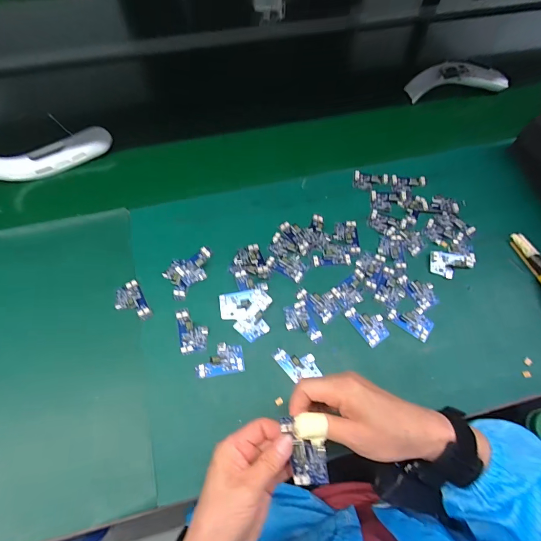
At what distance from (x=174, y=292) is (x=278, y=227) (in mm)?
175

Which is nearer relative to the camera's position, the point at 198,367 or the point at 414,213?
the point at 198,367

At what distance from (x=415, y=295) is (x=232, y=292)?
24.9 cm

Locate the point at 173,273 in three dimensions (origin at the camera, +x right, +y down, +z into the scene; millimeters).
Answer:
(-133, 4, 454)

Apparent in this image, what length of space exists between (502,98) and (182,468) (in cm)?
96.6

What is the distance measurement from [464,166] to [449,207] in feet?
0.267

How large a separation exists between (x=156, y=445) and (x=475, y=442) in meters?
0.314

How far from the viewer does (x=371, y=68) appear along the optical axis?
58.90 inches

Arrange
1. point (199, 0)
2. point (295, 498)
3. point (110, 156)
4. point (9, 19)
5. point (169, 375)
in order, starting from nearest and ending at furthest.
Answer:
point (169, 375), point (295, 498), point (110, 156), point (9, 19), point (199, 0)

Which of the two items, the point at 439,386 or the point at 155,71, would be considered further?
the point at 155,71

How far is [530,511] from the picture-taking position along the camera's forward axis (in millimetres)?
269

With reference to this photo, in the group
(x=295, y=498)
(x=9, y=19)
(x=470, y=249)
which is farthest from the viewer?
(x=9, y=19)

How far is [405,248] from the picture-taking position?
0.487 metres

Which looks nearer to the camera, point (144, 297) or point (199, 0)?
point (144, 297)

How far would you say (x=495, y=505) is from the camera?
270 millimetres

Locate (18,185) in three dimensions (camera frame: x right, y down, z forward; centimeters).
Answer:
(-42.0, -14.1, 55.7)

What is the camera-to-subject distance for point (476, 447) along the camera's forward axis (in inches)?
11.22

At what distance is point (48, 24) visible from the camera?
151.5 cm

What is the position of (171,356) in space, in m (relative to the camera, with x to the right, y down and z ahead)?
(-0.120, 0.105, 0.406)

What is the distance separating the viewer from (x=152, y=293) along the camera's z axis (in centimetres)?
44.7

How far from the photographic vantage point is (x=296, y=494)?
1.470ft

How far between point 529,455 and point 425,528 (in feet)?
0.352

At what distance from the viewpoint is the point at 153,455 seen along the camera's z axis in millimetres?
362
